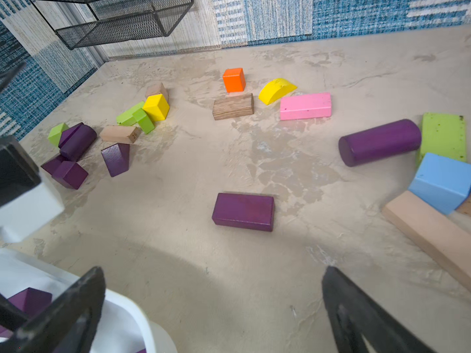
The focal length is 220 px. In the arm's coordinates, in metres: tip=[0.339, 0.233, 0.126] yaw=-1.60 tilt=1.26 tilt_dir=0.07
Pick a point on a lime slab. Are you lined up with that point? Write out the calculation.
Lime slab: pixel (443, 135)
Spot straight below the gripper: (259, 331)
Offset right in the picture ≈ 0.190 m
Offset up in the picture ≈ 0.126 m
Picture right, in the arm's axes = (cos(yaw), sin(yaw)) = (cos(-1.60), sin(-1.60)) = (-0.029, -1.000)
Picture up, in the arm's axes = (-sin(yaw), cos(yaw)) = (1.000, -0.029)
Move = offset right · picture right + offset up · picture up = 0.190 · (-0.029, -1.000) + 0.126 · (1.000, -0.029) = (0.120, -0.194) m
Goal = tip + move = (0.339, 0.233) + (0.120, -0.194) = (0.459, 0.039) m
Length of the move = √(0.120² + (-0.194)²) = 0.228 m
Lined up (within 0.02 m)? 0.228 ≥ 0.02, so no
